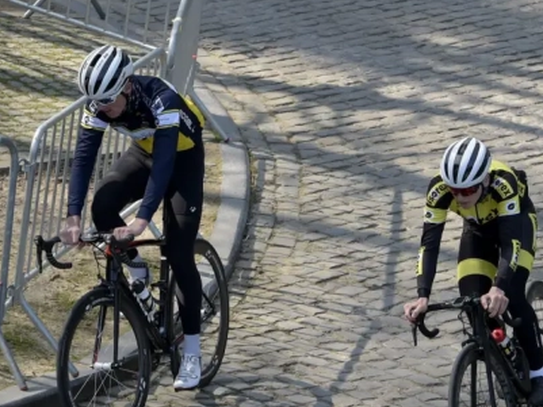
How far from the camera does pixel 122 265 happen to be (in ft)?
53.6

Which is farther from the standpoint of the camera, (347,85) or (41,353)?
(347,85)

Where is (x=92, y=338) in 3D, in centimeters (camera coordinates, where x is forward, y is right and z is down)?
(1678, -91, 69)

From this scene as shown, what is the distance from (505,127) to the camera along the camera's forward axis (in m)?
25.0

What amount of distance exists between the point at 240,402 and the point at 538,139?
7848 mm

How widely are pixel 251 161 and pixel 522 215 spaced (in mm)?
8070

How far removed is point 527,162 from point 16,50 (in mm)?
5037

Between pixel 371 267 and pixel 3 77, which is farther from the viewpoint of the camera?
pixel 3 77

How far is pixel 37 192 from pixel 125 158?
2.45ft

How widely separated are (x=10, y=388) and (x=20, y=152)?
6.14 metres

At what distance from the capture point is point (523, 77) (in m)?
26.8

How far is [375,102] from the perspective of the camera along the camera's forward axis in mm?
25955

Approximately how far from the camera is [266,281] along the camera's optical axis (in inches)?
798

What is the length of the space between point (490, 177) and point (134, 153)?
2.16 m

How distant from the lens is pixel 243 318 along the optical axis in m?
19.3

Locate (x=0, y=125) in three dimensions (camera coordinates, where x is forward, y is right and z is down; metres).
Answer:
(23.71, -1.95, -0.57)

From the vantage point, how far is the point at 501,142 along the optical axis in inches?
963

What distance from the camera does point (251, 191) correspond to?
22848 mm

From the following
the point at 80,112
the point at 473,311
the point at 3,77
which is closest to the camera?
the point at 473,311

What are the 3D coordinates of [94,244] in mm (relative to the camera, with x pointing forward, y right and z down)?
(16014, -863, 198)

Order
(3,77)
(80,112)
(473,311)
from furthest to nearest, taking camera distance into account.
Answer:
1. (3,77)
2. (80,112)
3. (473,311)

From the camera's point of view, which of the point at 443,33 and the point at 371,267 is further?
the point at 443,33

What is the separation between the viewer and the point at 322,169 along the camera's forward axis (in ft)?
77.6
